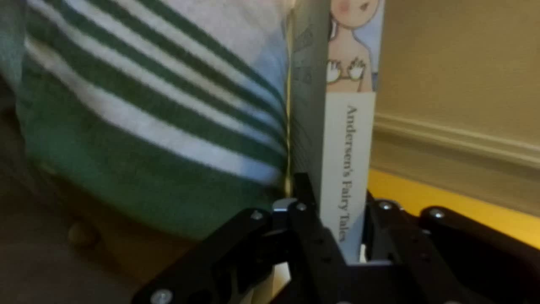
In this image, is the book at (347,160) over 15 cm away from the camera? Yes or no? Answer: no
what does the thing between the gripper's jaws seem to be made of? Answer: paper and card
dist the surface at (427,151) to the book at (347,160) in centimetres? Answer: 136.9 cm
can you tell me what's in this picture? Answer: a black gripper is around a book of andersen's fairy tales, with a green and white striped cloth on the left and a yellow surface on the lower right.
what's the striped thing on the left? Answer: looks like a towel
Depth-wise, how much farther is the surface at (205,159) than the surface at (188,17) in centimetres? Answer: 2.6 cm
